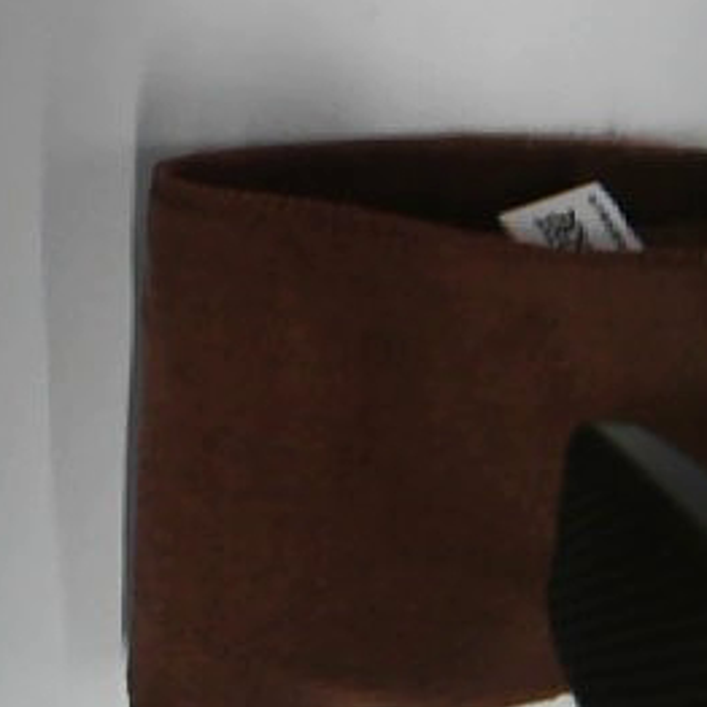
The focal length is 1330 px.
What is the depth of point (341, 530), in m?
0.257
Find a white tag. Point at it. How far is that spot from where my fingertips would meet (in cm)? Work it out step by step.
Where the fingertips would meet: pixel (174, 523), depth ≈ 12.1 cm
White tag: pixel (573, 219), depth ≈ 28.2 cm
Forward = object depth − fingertip depth = 28.2 − 12.1 = 16.1 cm
Right of the fingertips ≈ 8.4 cm
Down from the fingertips ≈ -2.2 cm
Distance = √(forward² + right² + down²) = √(16.1² + 8.4² + (-2.2)²) = 18.3 cm
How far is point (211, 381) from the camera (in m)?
0.256
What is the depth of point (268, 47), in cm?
28.9
